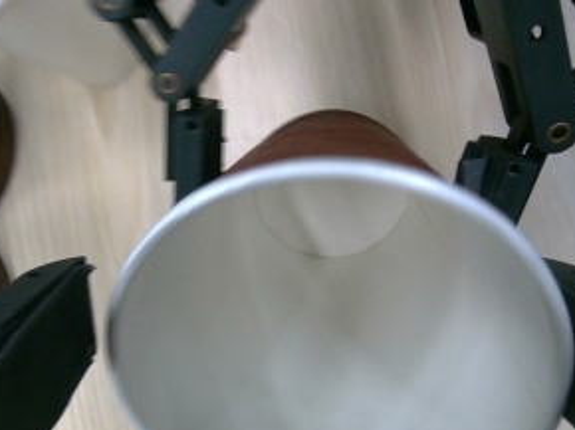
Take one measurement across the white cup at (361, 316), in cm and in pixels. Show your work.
Physical size ≈ 7.5 cm
Edge pixels: (110, 316), (566, 316)
Size in pixels = 566 - 110 = 456 px
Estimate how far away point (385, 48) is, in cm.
20.5
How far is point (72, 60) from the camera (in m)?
0.210
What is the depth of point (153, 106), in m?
0.240
